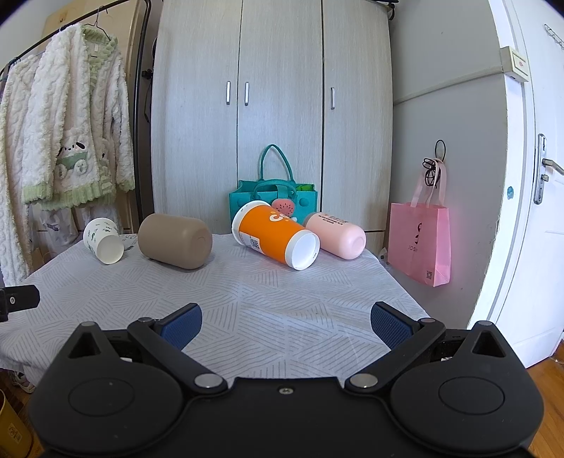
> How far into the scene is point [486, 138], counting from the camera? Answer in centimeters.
55.5 centimeters
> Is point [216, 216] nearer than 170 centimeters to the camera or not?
yes
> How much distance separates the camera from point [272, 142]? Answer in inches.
39.1 inches
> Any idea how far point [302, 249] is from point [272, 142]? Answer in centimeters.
74.8 centimeters
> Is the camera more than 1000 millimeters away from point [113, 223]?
no
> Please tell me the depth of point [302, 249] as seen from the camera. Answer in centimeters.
37.7 centimeters
